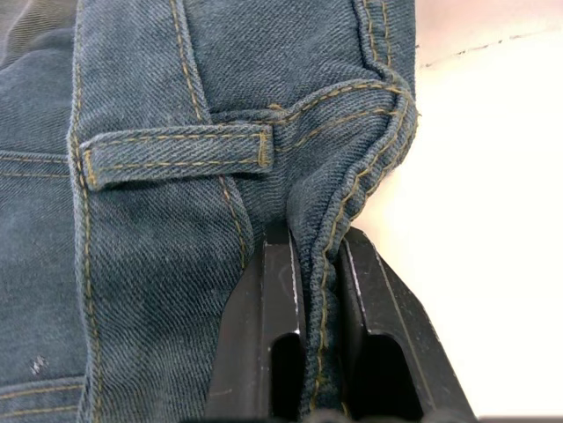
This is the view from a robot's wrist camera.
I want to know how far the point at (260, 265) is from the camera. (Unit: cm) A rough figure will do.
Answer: 8 centimetres
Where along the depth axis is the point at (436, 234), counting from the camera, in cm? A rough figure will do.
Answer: 9 centimetres
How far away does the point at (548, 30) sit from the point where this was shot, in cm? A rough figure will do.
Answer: 10 centimetres
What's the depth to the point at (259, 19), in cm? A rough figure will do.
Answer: 10 centimetres
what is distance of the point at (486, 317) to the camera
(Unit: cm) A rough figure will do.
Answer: 9 centimetres
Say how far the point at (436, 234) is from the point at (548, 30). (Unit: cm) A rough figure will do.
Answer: 7 centimetres
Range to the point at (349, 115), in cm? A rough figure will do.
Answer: 9 centimetres
